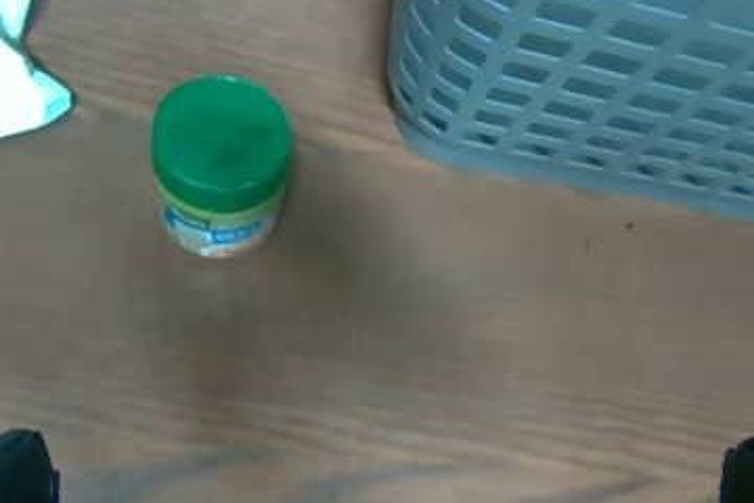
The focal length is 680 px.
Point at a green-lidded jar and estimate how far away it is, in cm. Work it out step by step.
Position in the image: (220, 122)
Edges: (220, 76), (220, 256)
Size in the image = 256 − 76 = 180 px
Physical size ≈ 9.5 cm
Depth = focal length × physical size ÷ size in the image = 680 × 9.5 ÷ 180 = 35.9 cm
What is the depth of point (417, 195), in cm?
43.2
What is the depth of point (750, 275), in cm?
46.7
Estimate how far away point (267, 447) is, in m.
0.347
